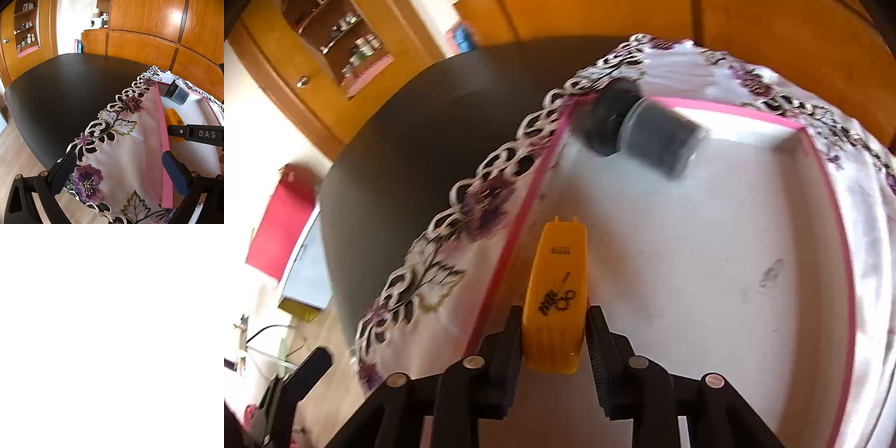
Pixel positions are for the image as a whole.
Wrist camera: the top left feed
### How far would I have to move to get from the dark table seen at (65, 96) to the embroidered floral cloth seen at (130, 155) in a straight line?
22.1 centimetres.

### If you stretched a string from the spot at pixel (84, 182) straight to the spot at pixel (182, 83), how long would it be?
46.2 centimetres.

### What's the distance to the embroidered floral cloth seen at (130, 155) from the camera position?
15.2 centimetres.

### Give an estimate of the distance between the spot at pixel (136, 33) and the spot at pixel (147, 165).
58.1 centimetres.

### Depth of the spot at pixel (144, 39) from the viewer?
43.5 centimetres.

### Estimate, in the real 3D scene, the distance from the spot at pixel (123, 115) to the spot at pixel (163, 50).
44.4 centimetres.

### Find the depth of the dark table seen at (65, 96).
26.6 centimetres.

